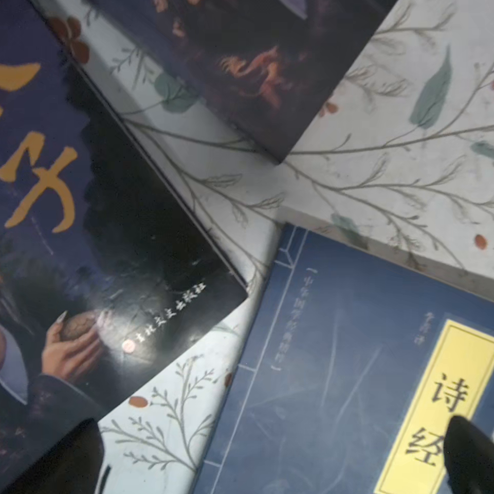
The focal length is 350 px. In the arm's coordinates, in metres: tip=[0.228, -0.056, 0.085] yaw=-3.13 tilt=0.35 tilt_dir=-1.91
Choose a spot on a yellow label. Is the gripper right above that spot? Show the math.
Yellow label: pixel (422, 409)
Going straight down, the gripper lands at: (252, 334)
Offset right in the image ≈ 0.083 m
Offset up in the image ≈ -0.039 m
Image right, in the arm's axes = (cos(yaw), sin(yaw)) = (cos(-3.13), sin(-3.13)) = (-1.000, -0.012)
Image up, in the arm's axes = (-sin(yaw), cos(yaw)) = (0.012, -1.000)
Move = offset right · image right + offset up · image up = 0.083 · (-1.000, -0.012) + (-0.039) · (0.012, -1.000) = (-0.083, 0.038) m
Target = tip + move = (0.228, -0.056) + (-0.083, 0.038) = (0.145, -0.018) m
Distance to move = √((-0.083)² + 0.038²) = 0.091 m
Lined up (within 0.02 m)? 0.091 ≥ 0.02, so no
